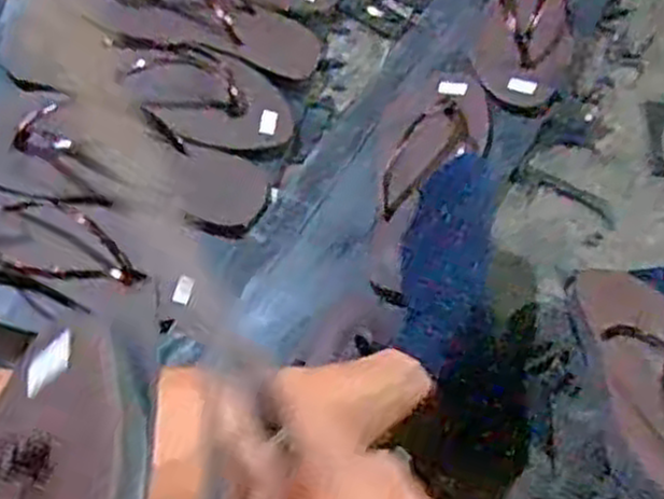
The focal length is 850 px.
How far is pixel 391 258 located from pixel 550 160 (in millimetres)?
178

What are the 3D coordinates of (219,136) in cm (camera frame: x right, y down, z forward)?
(-9.9, -9.9, 77.0)

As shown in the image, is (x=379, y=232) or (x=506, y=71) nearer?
(x=379, y=232)

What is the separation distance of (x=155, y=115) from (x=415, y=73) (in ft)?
0.824

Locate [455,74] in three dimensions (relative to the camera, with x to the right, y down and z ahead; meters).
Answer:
(0.114, -0.159, 0.781)

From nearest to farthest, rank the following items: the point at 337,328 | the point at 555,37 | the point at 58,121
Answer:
the point at 337,328 → the point at 58,121 → the point at 555,37

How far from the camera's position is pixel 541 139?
76.0 cm

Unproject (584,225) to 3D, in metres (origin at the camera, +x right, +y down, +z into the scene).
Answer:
(0.217, -0.021, 0.714)

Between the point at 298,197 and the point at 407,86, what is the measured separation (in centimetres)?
16.7

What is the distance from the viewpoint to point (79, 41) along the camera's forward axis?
0.771m

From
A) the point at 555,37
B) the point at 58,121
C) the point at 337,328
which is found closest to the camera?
the point at 337,328

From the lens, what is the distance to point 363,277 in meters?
0.694

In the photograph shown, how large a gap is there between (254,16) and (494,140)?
0.864ft

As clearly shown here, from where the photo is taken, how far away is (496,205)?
2.367 ft

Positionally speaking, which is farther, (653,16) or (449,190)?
(653,16)

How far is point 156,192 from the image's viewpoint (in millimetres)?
736

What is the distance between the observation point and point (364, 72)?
33.20 inches

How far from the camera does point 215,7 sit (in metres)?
0.824

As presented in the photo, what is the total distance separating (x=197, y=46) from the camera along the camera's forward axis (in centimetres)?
80.0

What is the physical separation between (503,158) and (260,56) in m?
0.250

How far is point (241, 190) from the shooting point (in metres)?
0.748

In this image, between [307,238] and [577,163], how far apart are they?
25.2 centimetres
